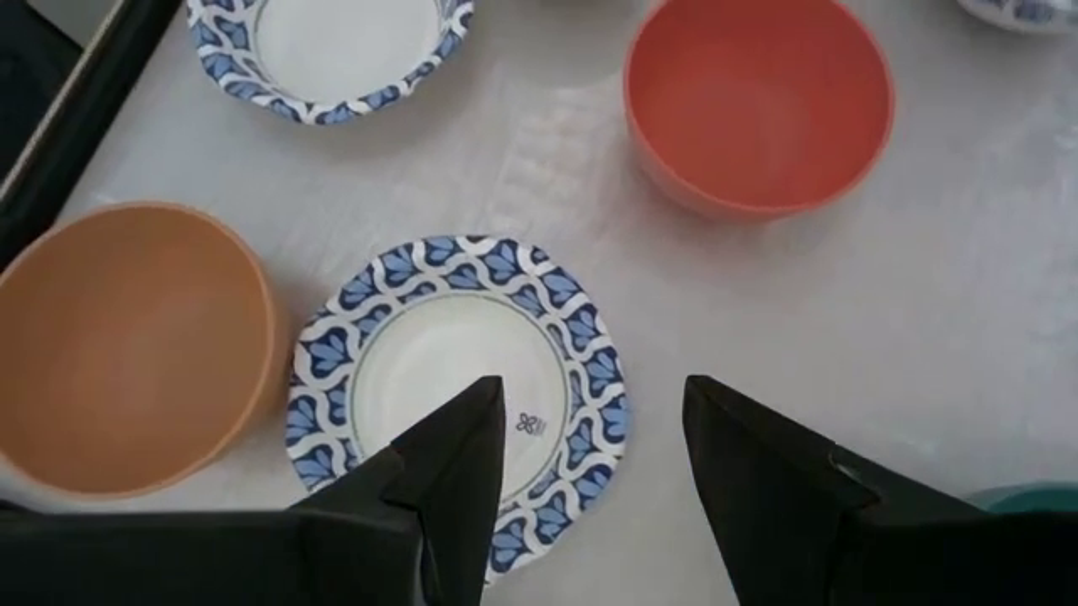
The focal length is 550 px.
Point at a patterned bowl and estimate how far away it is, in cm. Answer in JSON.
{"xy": [324, 64], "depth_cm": 38.9}
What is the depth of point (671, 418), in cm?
34.7
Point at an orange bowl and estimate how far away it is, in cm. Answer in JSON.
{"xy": [762, 91], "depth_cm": 36.4}
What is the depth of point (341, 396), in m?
0.333
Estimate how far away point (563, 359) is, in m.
0.346
